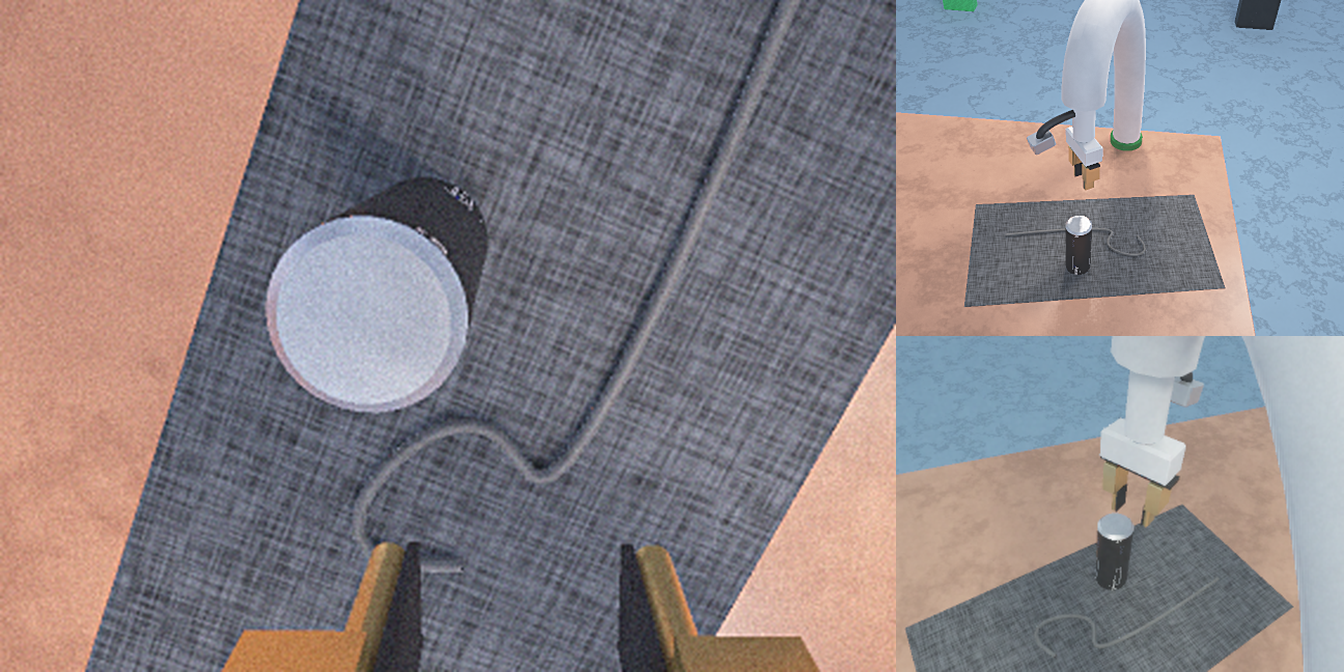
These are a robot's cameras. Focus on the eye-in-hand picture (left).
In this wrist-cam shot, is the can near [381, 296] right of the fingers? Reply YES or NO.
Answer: NO
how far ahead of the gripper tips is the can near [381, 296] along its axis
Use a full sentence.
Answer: The fingertips would draw level with the can near [381, 296] after a forward move of 2.7 inches.
